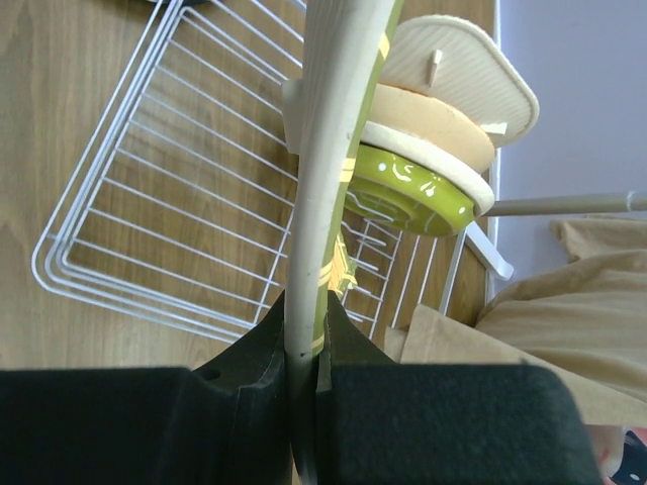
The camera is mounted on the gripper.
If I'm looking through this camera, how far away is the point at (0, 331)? approximately 32.6 cm
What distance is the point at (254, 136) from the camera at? approximately 45.3 cm
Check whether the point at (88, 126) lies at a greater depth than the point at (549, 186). no
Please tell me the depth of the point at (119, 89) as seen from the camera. approximately 37.5 cm
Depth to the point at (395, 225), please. approximately 48.4 cm
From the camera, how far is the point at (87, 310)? approximately 36.1 cm
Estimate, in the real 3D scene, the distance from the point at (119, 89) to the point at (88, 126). approximately 4.7 cm
